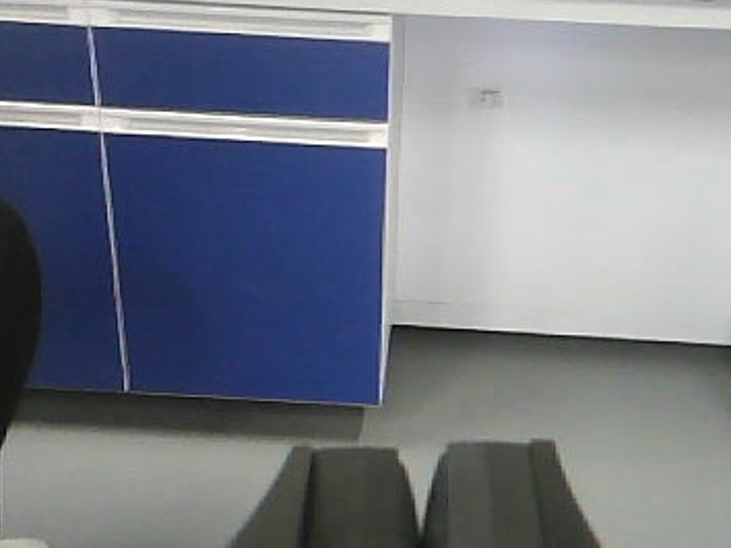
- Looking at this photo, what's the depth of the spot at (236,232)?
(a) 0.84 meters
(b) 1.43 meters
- (b)
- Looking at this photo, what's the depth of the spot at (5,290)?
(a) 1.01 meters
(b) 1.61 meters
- (a)
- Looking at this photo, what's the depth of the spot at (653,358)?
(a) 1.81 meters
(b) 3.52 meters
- (a)
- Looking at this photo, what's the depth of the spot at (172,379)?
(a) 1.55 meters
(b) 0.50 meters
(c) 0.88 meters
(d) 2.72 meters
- (a)
